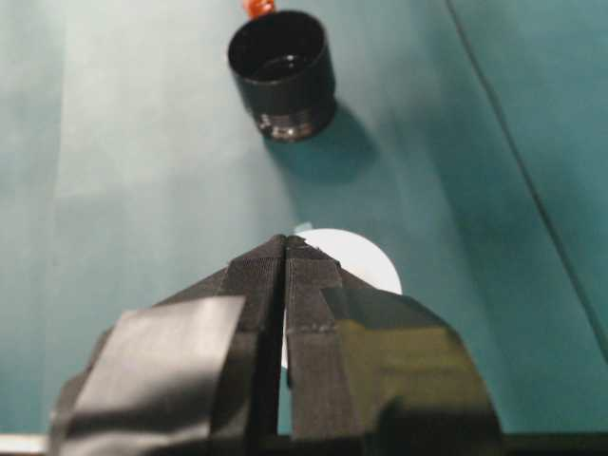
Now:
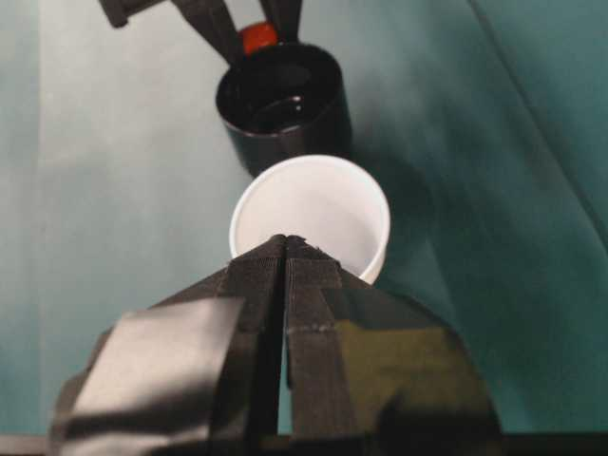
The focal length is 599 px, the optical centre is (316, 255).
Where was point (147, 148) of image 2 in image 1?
[163, 190]
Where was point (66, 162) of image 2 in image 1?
[83, 196]
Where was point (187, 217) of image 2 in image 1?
[199, 262]
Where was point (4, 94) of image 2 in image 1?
[24, 121]
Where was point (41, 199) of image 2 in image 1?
[55, 230]
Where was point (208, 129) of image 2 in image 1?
[224, 178]
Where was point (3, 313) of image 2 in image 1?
[10, 340]
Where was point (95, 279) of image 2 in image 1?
[105, 315]
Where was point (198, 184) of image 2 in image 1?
[211, 231]
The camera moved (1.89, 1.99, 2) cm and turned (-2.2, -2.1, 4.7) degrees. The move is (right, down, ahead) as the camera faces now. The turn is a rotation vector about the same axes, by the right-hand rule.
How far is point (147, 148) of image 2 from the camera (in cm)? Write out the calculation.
Match in image 1: (163, 190)
Lens distortion: small
Corrected for the turn = (163, 190) rotated by (2.2, 2.1, -4.7) degrees = (180, 179)
Disparity in x = 180 - 147 = 33 px
Pixels from centre = 180 - 316 = -136 px
Depth = (focal length · move right - pixels from centre · move ahead) / disparity = (599 · 1.89 - (-136) · 2) / 33 = (1132.11 - (-272)) / 33 = 1404.11 / 33 = 42.5 cm
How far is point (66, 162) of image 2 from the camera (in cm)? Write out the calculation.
Match in image 1: (83, 196)
Lens distortion: small
Corrected for the turn = (83, 196) rotated by (2.2, 2.1, -4.7) degrees = (102, 192)
Disparity in x = 102 - 66 = 36 px
Pixels from centre = 102 - 316 = -214 px
Depth = (focal length · move right - pixels from centre · move ahead) / disparity = (599 · 1.89 - (-214) · 2) / 36 = (1132.11 - (-428)) / 36 = 1560.11 / 36 = 43.3 cm
